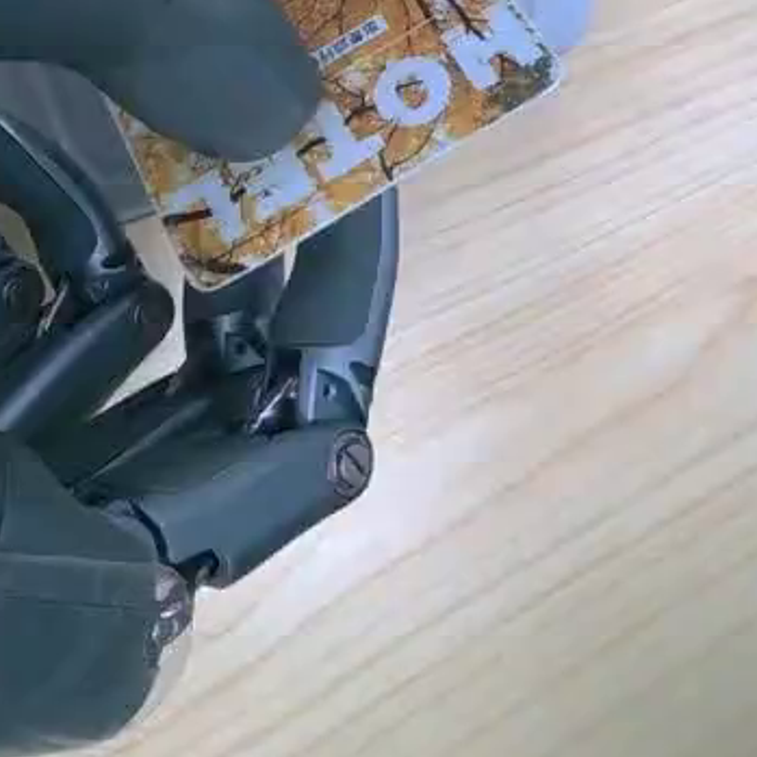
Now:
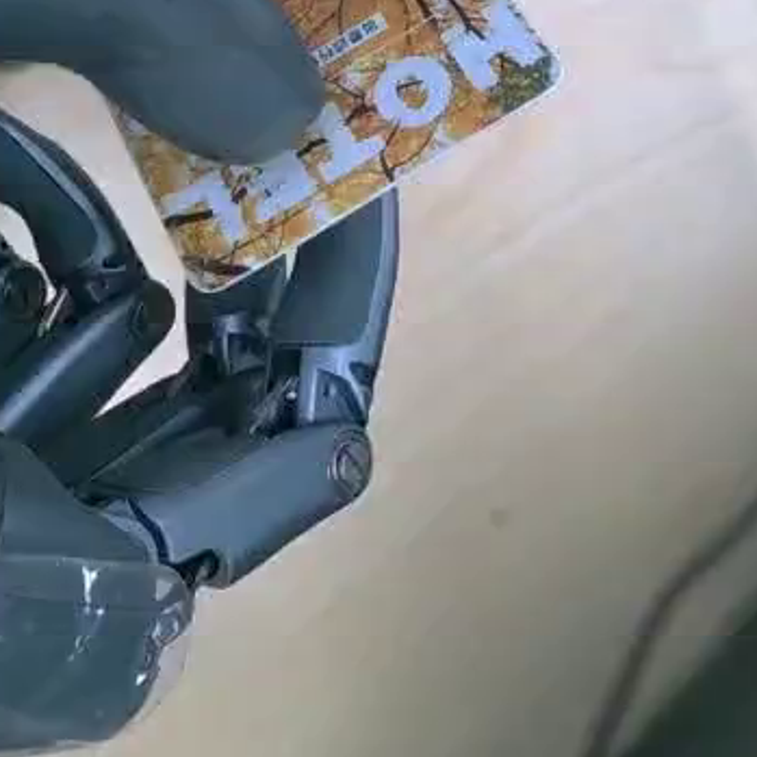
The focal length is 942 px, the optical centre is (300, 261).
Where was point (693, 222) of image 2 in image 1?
out of view
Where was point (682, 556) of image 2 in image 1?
out of view
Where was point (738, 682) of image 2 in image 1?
out of view
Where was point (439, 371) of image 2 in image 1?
[636, 606]
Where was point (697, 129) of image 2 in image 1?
out of view
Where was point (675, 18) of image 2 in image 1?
out of view
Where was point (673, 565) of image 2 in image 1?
out of view
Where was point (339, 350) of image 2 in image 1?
moved
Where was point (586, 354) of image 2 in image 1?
out of view
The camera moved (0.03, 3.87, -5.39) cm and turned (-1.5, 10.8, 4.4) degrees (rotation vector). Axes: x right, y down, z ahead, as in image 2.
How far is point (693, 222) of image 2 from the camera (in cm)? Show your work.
Same point in image 1: out of view, so can't triangulate
Estimated depth ~ 35.9 cm
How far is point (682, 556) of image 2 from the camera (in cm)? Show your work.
Same point in image 1: out of view, so can't triangulate
Estimated depth ~ 35.0 cm
